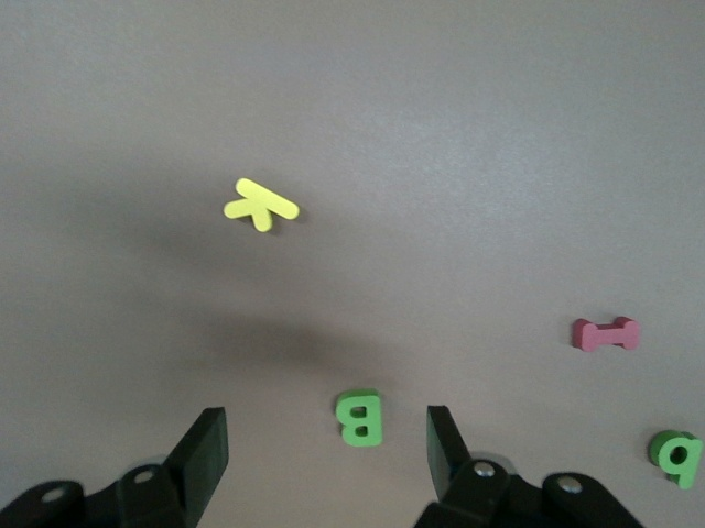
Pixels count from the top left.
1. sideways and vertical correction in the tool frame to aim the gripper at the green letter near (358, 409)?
Right: 1.4 centimetres, down: 3.0 centimetres.
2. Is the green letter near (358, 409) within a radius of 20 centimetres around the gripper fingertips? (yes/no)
Yes.
